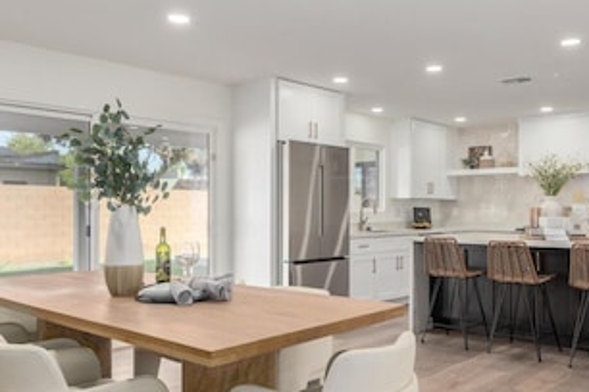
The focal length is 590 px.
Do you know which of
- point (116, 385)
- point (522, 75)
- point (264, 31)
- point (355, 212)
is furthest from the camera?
point (355, 212)

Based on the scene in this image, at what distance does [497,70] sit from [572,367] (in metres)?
2.47

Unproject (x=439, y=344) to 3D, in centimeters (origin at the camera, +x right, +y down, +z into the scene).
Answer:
(124, 126, 492)

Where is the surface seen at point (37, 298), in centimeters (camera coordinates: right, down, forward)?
(-104, 42, 249)

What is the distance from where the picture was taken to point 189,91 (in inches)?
219

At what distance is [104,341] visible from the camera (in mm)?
2898

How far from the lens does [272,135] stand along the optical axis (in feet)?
17.9

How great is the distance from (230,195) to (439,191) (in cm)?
353

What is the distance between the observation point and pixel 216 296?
2427mm

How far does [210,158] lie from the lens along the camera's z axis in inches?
227

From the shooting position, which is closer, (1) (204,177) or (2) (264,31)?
(2) (264,31)

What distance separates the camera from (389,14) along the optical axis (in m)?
3.55

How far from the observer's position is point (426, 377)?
157 inches

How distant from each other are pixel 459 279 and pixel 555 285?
0.84 metres

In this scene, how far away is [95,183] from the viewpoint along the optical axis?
255 centimetres

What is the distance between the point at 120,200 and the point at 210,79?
3.23 meters

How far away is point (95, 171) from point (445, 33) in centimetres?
252

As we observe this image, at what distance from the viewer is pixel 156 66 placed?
5.13 metres

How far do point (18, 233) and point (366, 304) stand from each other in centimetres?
338

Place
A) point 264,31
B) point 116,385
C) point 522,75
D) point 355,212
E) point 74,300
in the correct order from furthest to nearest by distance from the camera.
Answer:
point 355,212 > point 522,75 > point 264,31 > point 74,300 > point 116,385

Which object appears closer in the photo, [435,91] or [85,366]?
[85,366]

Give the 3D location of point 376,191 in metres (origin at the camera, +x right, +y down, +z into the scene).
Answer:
(1.12, -0.07, 7.84)

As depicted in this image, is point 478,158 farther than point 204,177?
Yes
